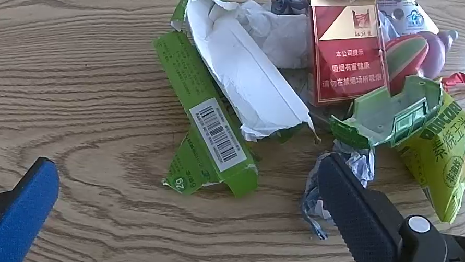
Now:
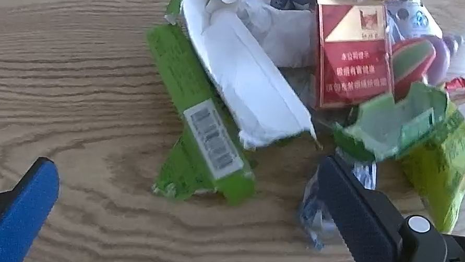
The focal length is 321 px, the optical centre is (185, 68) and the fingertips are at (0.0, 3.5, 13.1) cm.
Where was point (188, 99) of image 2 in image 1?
[193, 98]
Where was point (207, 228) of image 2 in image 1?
[214, 220]
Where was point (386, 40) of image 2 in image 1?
[379, 37]
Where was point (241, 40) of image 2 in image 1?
[242, 43]
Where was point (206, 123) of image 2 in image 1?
[211, 119]
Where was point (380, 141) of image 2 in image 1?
[376, 132]
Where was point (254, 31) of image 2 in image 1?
[254, 36]
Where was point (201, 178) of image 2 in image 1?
[207, 172]
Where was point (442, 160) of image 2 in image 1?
[439, 149]
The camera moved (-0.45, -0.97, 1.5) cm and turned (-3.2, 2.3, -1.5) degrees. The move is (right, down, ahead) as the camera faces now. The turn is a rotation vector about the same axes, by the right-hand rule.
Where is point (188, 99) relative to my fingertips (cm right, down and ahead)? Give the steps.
Same point in image 1: (193, 98)
Lens distortion: small
Corrected for the turn = (193, 98) rotated by (3.2, -2.3, 1.5) degrees = (180, 80)
Parallax in y = 80 - 99 = -19 px
Pixels from centre = 80 - 68 = 12 px
Depth = (focal length * move down - pixels from centre * move ahead) / parallax = (321 * (-0.97) - 12 * 1.5) / (-19) = (-311.37 - 18) / (-19) = -329.37 / (-19) = 17.3 cm
Right of the camera = (x - centre x) * depth / focal length = (188 - 185) * 17.3 / 321 = 0.2 cm
Down from the camera = (y - centre y) * depth / focal length = (99 - 68) * 17.3 / 321 = 1.7 cm
Offset = (right, down, depth) - fingertips = (0.2, 1.7, 17.3) - (0.0, 3.5, 13.1) = (0.2, -1.8, 4.2) cm
Would the fingertips close on that exact spot? no
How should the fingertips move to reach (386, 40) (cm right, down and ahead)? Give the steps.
Same point in image 1: (379, 37)
Lens distortion: too large to triangulate
Depth: about 17.3 cm
Right of the camera: about 12.7 cm
Down from the camera: about -1.8 cm
Offset = (right, down, depth) - fingertips = (12.7, -1.8, 17.3) - (0.0, 3.5, 13.1) = (12.7, -5.3, 4.2) cm
Would the fingertips close on that exact spot? no
